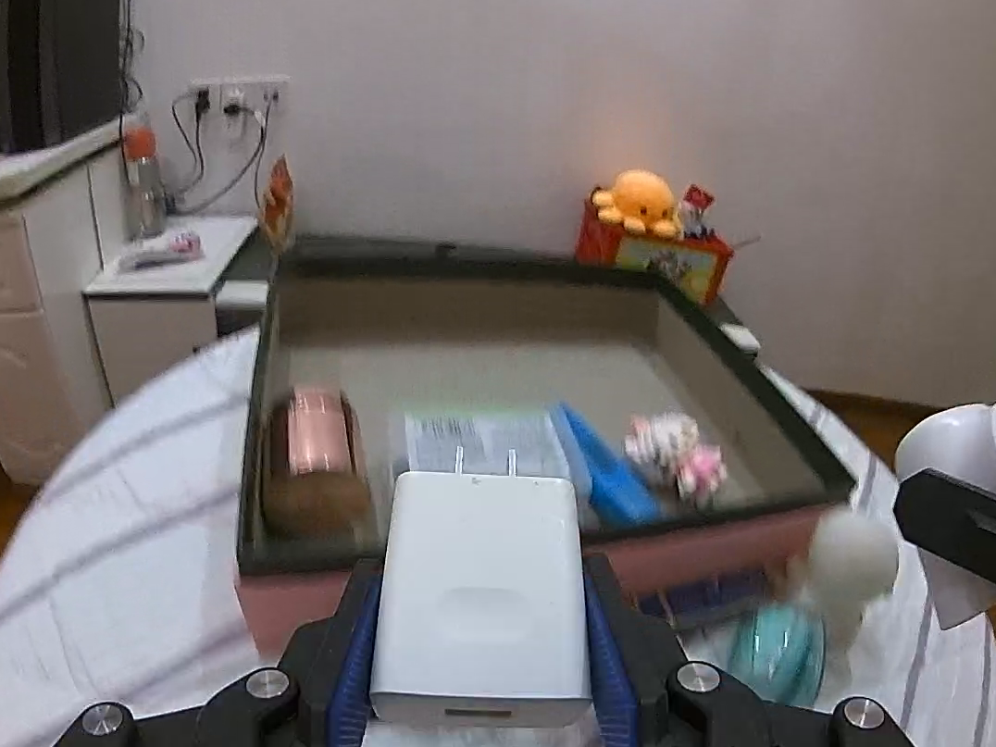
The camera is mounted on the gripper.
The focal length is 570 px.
If you swept your gaze across the photo from one side edge to the other, which edge, left or right, should you start from to reach the white fluffy ball as late as possible?
Left
If I add a logo on one half, which half makes it overlap the white fluffy ball, right or left?
Right
If the camera wanted to lean toward the pink box at (728,547), which way would it lean, right or left?
Right
If you cut the photo in half but wanted to keep the pink cylinder at (313,447), which half would you throw away, left or right?
Right
